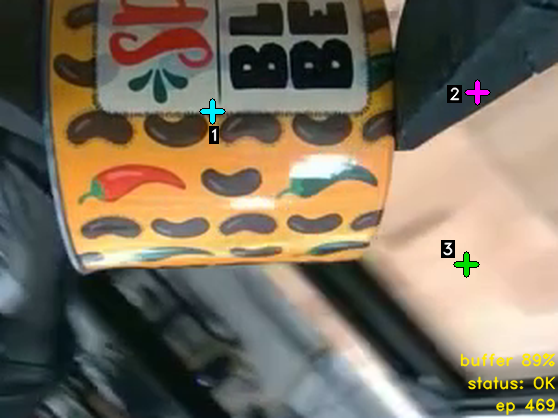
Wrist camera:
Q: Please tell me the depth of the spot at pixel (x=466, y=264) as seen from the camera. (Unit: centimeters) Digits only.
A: 41
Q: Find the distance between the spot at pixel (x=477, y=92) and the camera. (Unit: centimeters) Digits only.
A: 8
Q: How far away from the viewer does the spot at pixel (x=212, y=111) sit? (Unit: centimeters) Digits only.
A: 9
